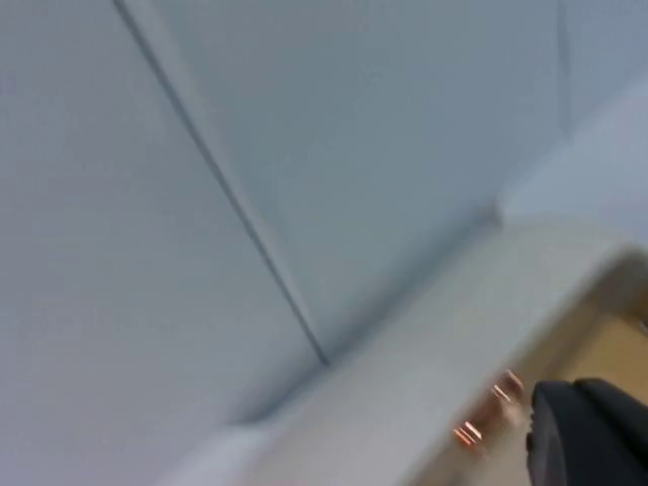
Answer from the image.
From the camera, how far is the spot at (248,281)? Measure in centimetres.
57
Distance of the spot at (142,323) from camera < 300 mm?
No
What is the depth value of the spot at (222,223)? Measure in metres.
0.52
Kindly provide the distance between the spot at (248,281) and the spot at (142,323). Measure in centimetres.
10
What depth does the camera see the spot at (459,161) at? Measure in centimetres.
66
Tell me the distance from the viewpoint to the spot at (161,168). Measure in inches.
18
